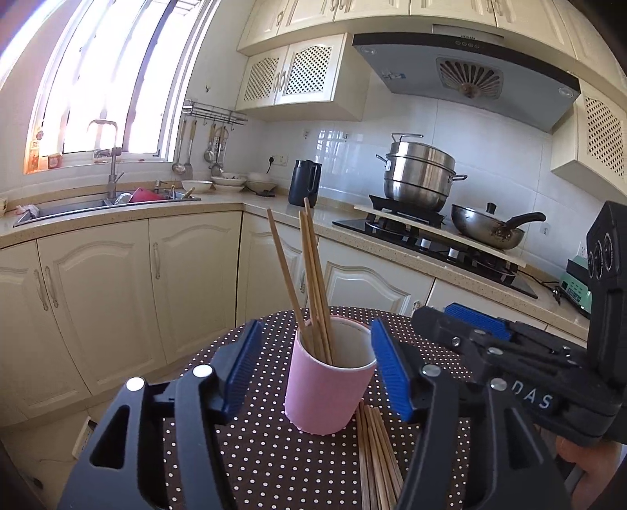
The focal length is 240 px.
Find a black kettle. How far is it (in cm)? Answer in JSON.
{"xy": [305, 182], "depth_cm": 108.1}
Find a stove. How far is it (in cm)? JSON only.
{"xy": [431, 239], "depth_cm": 73.3}
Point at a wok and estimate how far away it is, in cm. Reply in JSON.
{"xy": [486, 231], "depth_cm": 62.5}
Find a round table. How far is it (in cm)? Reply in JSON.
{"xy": [274, 451], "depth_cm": 17.8}
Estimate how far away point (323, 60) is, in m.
0.87
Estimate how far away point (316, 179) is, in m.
1.10
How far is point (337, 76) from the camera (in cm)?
85.7
